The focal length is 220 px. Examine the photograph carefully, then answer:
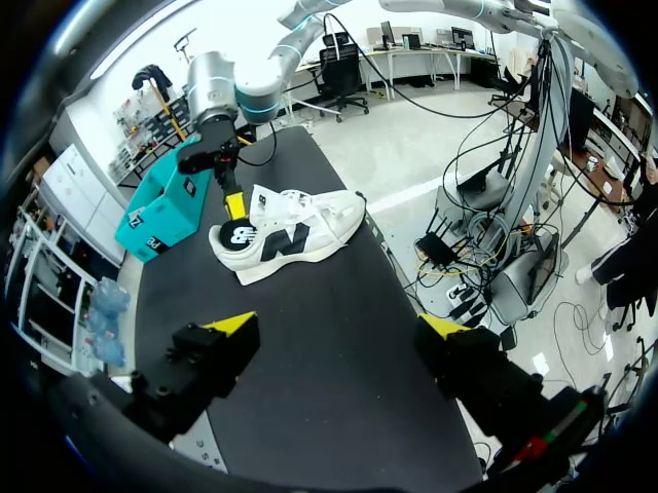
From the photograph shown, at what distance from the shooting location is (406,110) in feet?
7.444

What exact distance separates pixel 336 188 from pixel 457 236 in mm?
847

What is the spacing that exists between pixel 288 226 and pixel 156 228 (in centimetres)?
43.7

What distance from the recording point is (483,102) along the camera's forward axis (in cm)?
222.5

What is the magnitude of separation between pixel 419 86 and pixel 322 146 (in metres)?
2.385

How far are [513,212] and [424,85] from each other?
3378 mm

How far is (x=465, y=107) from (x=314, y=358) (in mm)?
3312

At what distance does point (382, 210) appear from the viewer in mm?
1414

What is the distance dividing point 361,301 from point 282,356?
156 mm

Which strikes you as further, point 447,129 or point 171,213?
point 447,129

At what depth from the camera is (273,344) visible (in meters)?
0.317

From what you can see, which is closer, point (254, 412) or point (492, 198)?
point (254, 412)

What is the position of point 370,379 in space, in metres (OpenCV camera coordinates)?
(0.052, 0.195, 0.258)

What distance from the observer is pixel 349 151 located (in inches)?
75.91

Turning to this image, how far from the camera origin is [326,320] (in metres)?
0.324

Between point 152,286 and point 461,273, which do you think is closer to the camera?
point 152,286

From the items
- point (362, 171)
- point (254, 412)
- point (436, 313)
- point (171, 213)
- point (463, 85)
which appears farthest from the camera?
point (463, 85)

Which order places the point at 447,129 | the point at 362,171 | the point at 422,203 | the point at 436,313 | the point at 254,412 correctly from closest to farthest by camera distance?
the point at 254,412, the point at 436,313, the point at 422,203, the point at 362,171, the point at 447,129

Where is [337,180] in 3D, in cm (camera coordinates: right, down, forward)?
(0.9, -14.8, 50.8)

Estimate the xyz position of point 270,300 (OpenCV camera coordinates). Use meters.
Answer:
(-0.112, 0.105, 0.365)

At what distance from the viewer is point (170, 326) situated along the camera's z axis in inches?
14.70

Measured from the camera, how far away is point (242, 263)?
0.353 m

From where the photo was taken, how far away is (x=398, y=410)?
0.222 m
